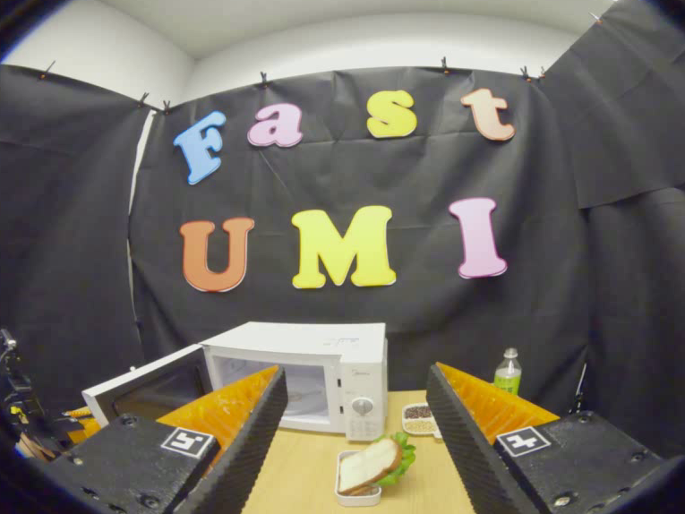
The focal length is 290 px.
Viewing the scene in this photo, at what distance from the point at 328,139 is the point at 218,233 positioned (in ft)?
1.90

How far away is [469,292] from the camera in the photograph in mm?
884

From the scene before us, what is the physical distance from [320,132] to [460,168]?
1.801 ft

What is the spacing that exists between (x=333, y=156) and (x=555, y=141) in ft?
3.03

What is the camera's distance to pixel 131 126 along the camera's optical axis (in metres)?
0.95

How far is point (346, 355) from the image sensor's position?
52.0 cm

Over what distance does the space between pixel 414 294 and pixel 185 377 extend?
72.7 centimetres

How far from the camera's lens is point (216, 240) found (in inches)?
39.68

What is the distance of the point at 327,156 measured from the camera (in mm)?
1005

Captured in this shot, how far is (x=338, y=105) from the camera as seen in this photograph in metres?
0.99

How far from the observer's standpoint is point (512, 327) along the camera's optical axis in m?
0.85

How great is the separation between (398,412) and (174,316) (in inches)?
35.83

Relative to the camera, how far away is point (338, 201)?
39.13 inches

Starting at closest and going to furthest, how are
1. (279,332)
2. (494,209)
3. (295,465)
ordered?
(295,465) < (279,332) < (494,209)

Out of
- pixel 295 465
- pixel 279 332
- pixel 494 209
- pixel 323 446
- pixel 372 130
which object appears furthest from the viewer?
pixel 372 130

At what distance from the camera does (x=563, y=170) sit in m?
0.83

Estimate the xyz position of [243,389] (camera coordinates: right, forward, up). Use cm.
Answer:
(-4.4, 10.9, -6.7)

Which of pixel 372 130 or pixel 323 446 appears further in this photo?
pixel 372 130

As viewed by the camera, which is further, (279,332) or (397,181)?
(397,181)

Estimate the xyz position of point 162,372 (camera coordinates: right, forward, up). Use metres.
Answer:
(-0.348, 0.431, -0.254)

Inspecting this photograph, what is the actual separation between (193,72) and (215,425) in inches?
103.39

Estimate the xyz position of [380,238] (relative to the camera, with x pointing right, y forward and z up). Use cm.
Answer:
(12.7, 96.2, 7.0)

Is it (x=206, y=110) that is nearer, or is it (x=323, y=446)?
(x=323, y=446)
